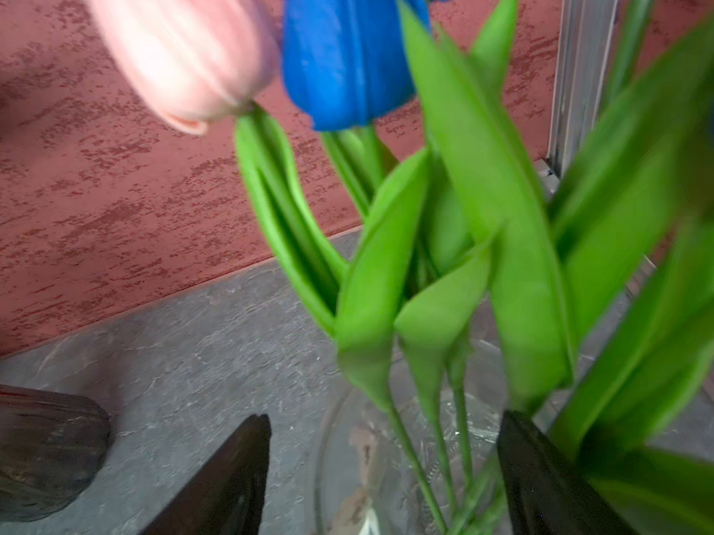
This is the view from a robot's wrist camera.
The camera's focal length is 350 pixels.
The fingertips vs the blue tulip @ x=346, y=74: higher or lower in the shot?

lower

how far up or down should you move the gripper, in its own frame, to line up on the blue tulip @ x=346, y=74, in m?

up by 0.084 m

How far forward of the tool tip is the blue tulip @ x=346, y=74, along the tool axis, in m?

0.023 m

